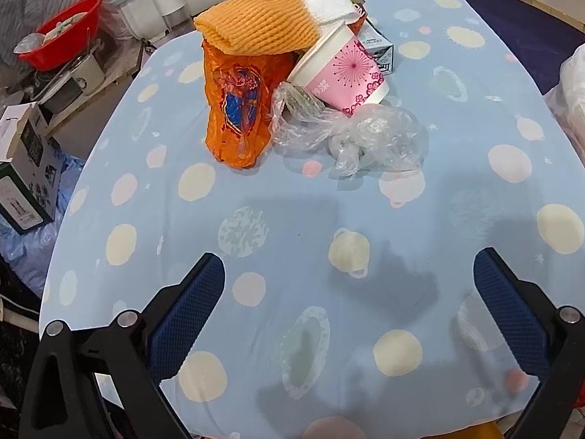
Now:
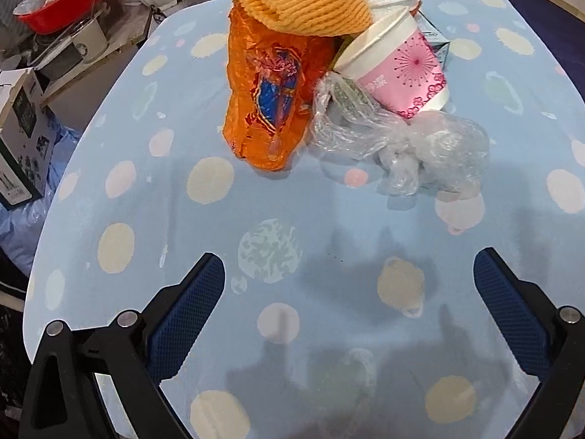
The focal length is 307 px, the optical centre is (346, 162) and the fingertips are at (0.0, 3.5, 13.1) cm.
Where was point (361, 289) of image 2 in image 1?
[315, 256]
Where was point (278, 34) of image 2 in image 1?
[236, 56]
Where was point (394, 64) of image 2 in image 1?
[333, 70]
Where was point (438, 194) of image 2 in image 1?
[382, 175]
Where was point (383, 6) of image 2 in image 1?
[329, 22]
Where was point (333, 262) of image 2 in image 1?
[292, 236]
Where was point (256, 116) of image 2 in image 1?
[226, 123]
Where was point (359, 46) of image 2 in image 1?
[304, 58]
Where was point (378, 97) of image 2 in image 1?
[324, 98]
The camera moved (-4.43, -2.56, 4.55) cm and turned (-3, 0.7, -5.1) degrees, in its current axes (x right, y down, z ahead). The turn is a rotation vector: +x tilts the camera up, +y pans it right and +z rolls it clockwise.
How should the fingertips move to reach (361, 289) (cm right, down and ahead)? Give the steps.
Match in image 1: (315, 256)
Lens distortion: small
Without the rotation = (315, 256) rotated by (3, -0.7, 5.1) degrees = (304, 236)
Shift in x = 304 - 361 = -57 px
Pixels from centre = 304 - 346 = -42 px
Depth = (focal length * move right - pixels from centre * move ahead) / shift = (307 * (-4.43) - (-42) * 4.55) / (-57) = (-1360.01 - (-191.1)) / (-57) = -1168.91 / (-57) = 20.5 cm
Right of the camera: about 1.0 cm
Down from the camera: about 9.0 cm
Offset = (right, down, depth) - fingertips = (1.0, 9.0, 20.5) - (0.0, 3.5, 13.1) = (1.0, 5.5, 7.4) cm
Would the fingertips close on that exact spot? no
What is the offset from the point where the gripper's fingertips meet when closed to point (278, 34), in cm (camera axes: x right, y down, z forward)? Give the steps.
Match in image 1: (236, 56)
Lens distortion: too large to triangulate
Depth: about 20.2 cm
Right of the camera: about -4.9 cm
Down from the camera: about -9.2 cm
Offset = (right, down, depth) - fingertips = (-4.9, -9.2, 20.2) - (0.0, 3.5, 13.1) = (-4.9, -12.7, 7.1) cm
Would the fingertips close on that exact spot? no
